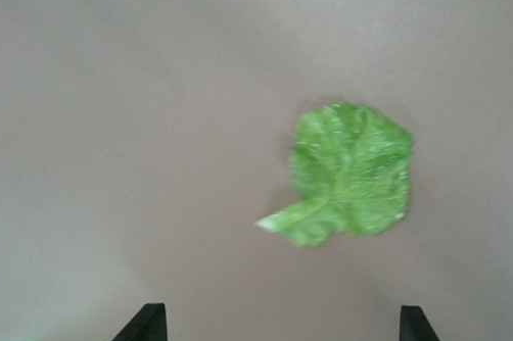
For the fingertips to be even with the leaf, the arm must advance 21.1cm.
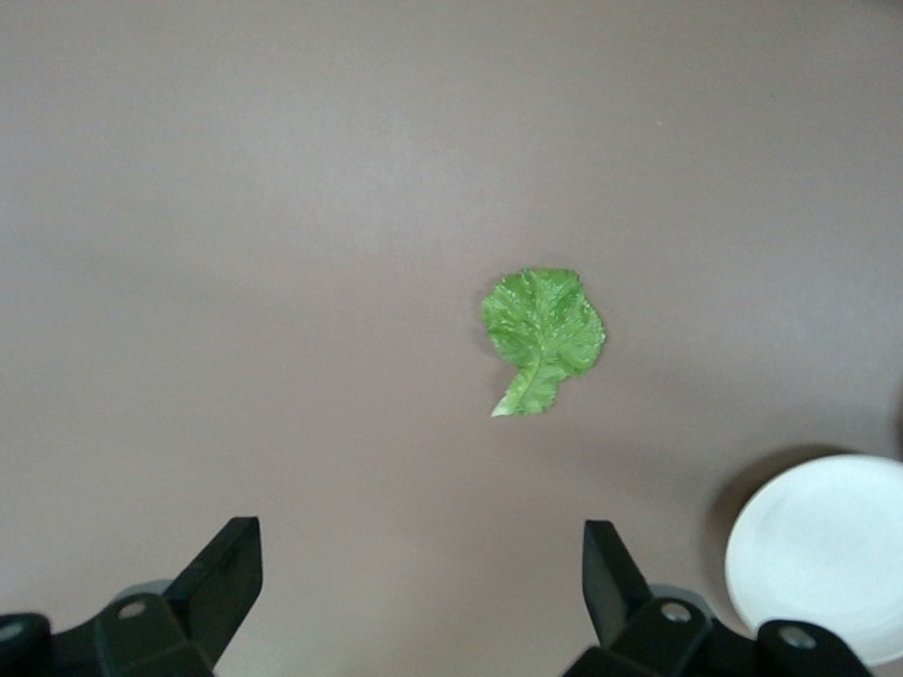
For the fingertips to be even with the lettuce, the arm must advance 41.1cm.
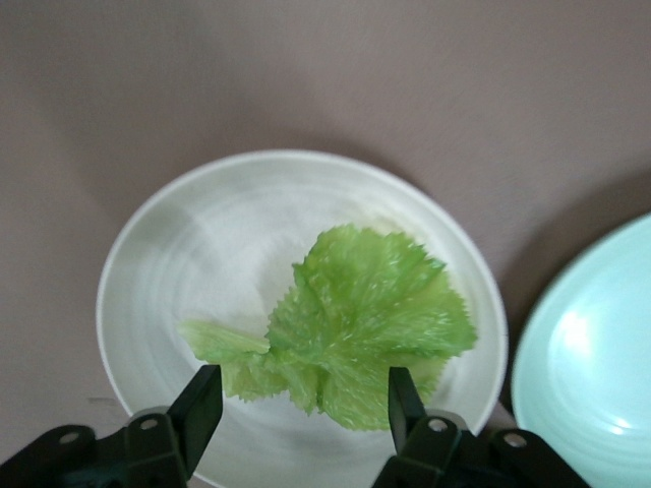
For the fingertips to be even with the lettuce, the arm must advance 2.6cm.
